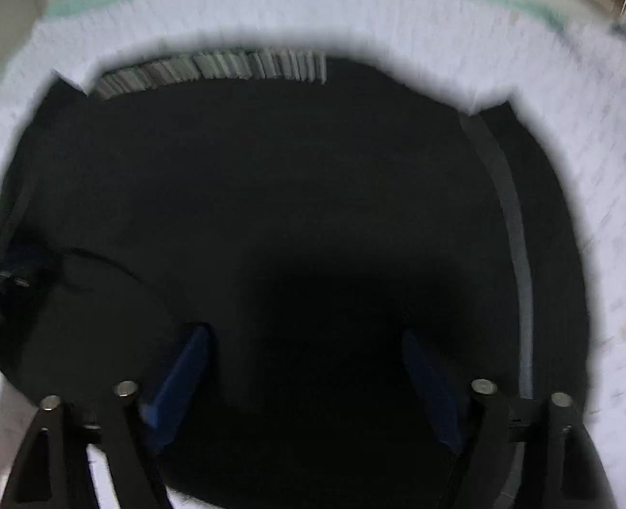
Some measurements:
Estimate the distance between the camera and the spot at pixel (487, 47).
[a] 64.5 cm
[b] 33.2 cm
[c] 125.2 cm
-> [b] 33.2 cm
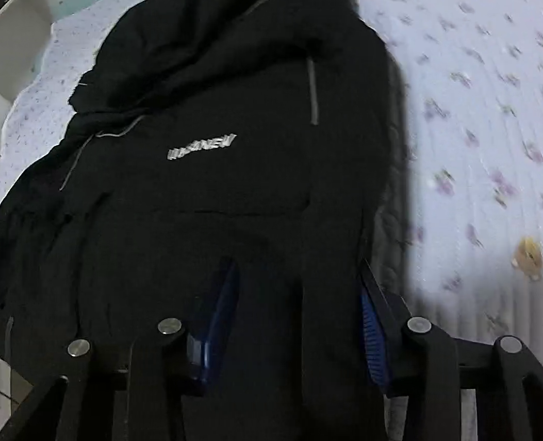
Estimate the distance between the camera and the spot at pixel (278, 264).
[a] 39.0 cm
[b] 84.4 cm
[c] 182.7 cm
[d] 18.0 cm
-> [d] 18.0 cm
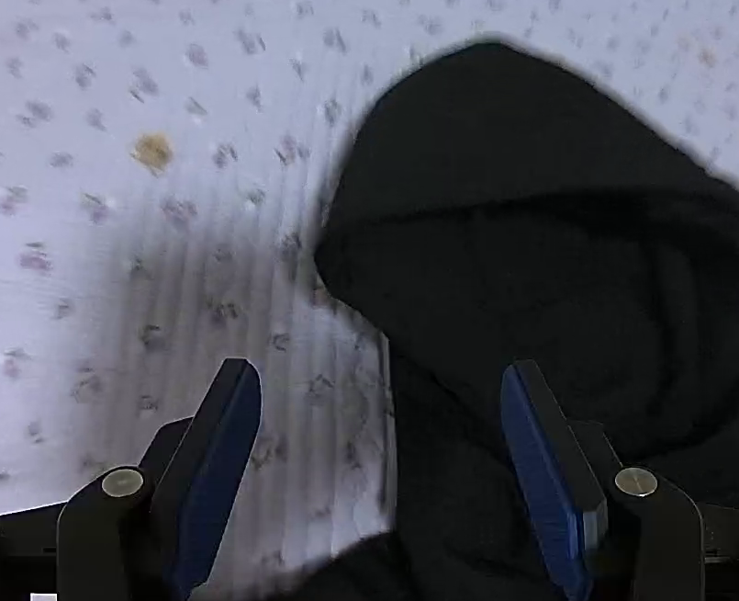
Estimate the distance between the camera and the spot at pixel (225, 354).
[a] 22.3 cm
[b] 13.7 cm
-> [a] 22.3 cm
